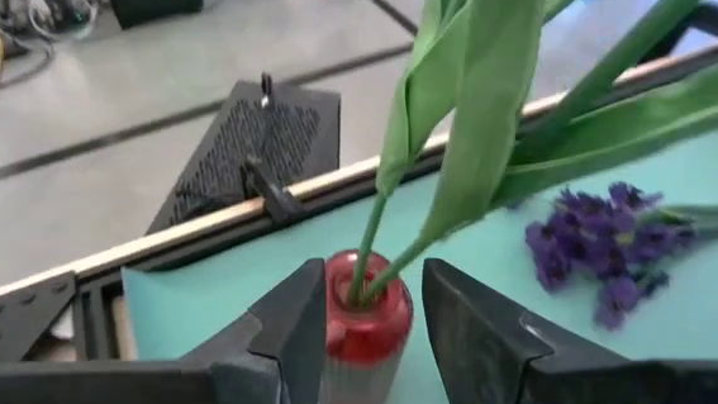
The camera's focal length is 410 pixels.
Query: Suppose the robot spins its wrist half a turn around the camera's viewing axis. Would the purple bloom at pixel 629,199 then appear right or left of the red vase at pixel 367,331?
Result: left
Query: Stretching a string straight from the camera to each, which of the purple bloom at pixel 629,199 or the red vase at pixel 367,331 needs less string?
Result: the red vase
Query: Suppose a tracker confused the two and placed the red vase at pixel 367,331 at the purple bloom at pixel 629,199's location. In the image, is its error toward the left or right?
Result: right
